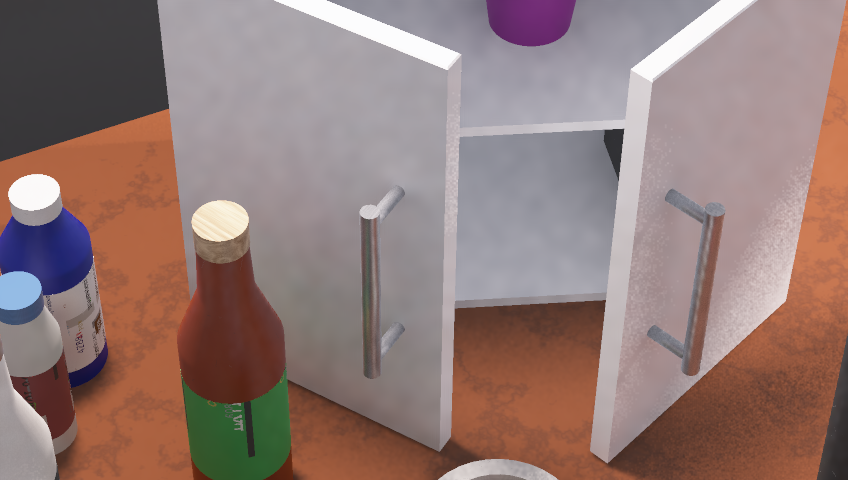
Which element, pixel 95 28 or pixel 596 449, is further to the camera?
pixel 95 28

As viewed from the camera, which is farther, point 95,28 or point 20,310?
point 95,28

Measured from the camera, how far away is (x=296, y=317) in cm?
126.9

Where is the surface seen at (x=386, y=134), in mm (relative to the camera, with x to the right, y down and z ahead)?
(-20, -56, 1111)

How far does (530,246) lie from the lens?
1.394 meters

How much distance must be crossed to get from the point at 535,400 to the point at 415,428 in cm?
8.4

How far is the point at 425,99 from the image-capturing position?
3.530 ft

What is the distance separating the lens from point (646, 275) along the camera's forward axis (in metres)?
1.170

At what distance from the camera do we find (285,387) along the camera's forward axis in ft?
3.904

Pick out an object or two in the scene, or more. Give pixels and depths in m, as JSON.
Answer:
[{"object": "bottle", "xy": [232, 358], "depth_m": 1.140}]

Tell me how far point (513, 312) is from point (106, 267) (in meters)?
0.273

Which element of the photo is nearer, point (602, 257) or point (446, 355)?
point (446, 355)

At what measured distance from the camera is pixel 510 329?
1.354m

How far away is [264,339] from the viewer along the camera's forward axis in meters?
1.146

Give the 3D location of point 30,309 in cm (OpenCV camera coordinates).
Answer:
(-22.5, 4.0, 119.4)

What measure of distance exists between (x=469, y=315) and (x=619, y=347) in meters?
0.184

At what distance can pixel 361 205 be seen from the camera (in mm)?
1163

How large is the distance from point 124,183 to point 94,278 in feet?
0.576
